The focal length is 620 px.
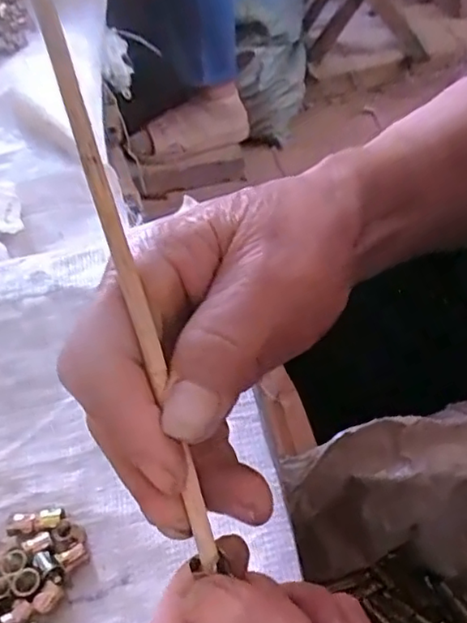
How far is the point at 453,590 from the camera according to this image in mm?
441

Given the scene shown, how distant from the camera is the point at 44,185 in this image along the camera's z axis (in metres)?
0.472

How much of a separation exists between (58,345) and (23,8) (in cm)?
51.1

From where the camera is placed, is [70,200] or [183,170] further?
[183,170]

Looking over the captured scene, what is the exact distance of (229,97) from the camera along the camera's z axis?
127.8cm

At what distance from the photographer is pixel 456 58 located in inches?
59.37

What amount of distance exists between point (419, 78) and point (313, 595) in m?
1.510

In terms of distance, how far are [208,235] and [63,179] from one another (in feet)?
1.018

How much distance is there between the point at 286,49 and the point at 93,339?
131.0cm

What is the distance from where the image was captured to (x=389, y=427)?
0.398m

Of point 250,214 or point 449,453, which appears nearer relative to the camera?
point 250,214

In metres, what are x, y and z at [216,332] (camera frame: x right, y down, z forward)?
(-0.005, 0.007, 0.175)

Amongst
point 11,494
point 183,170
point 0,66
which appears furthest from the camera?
point 183,170

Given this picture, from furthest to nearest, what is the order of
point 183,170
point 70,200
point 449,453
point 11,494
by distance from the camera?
point 183,170
point 70,200
point 449,453
point 11,494

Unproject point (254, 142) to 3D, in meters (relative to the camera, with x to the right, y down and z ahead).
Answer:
(0.047, -0.342, 1.324)

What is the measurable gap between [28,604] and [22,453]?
0.265 ft

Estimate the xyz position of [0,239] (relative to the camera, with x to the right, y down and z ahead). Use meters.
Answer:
(-0.159, -0.047, 0.442)

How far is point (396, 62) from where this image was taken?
1484 mm

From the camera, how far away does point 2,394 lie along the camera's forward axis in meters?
0.337

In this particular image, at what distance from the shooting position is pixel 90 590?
0.867 feet

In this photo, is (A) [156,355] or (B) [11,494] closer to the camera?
(A) [156,355]

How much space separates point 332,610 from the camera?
18.4 centimetres

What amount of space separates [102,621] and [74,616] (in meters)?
0.012
